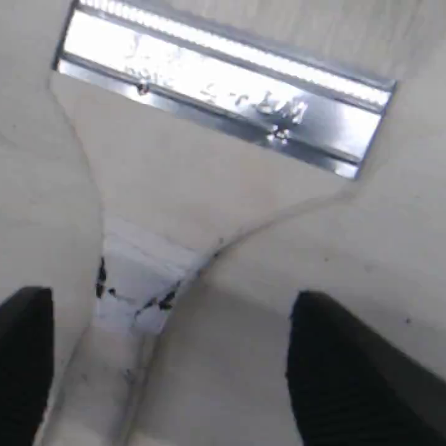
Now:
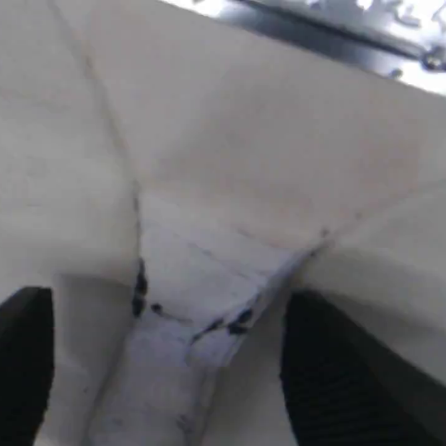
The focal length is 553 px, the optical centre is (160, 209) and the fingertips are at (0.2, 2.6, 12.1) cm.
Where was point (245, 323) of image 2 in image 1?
[170, 301]
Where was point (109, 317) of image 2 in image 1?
[80, 298]
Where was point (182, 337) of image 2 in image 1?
[129, 312]
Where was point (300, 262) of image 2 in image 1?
[207, 260]
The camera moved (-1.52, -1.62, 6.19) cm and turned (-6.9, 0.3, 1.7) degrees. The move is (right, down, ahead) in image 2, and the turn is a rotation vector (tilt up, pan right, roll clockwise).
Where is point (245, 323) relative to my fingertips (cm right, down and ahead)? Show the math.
Match in image 1: (170, 301)
Lens distortion: small
With the camera's turn undone = (170, 301) rotated by (6.9, -0.3, -1.7) degrees = (169, 233)
Disparity in y = 233 − 323 = -90 px
Pixels from centre = 233 − 209 = 24 px
Depth = (focal length × move down − pixels from centre × move ahead) ÷ disparity = (553 × (-1.62) − 24 × 6.19) ÷ (-90) = (-895.86 − 148.56) ÷ (-90) = -1044.42 ÷ (-90) = 11.6 cm
Right of the camera = (x − centre x) × depth ÷ focal length = (245 − 160) × 11.6 ÷ 553 = 1.8 cm
Down from the camera = (y − centre y) × depth ÷ focal length = (323 − 209) × 11.6 ÷ 553 = 2.4 cm
From the fingertips = (right, down, depth) − fingertips = (1.8, 2.4, 11.6) − (0.2, 2.6, 12.1) = (1.6, -0.2, -0.5) cm
Would closing now pinch that exact spot? yes
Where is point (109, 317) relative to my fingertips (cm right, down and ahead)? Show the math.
Match in image 1: (80, 298)
Lens distortion: small
With the camera's turn undone = (80, 298) rotated by (6.9, -0.3, -1.7) degrees = (80, 233)
Disparity in y = 233 − 317 = -84 px
Pixels from centre = 233 − 209 = 24 px
Depth = (focal length × move down − pixels from centre × move ahead) ÷ disparity = (553 × (-1.62) − 24 × 6.19) ÷ (-84) = (-895.86 − 148.56) ÷ (-84) = -1044.42 ÷ (-84) = 12.4 cm
Right of the camera = (x − centre x) × depth ÷ focal length = (109 − 160) × 12.4 ÷ 553 = -1.1 cm
Down from the camera = (y − centre y) × depth ÷ focal length = (317 − 209) × 12.4 ÷ 553 = 2.4 cm
From the fingertips = (right, down, depth) − fingertips = (-1.1, 2.4, 12.4) − (0.2, 2.6, 12.1) = (-1.3, -0.2, 0.3) cm
Would closing now pinch that exact spot? yes
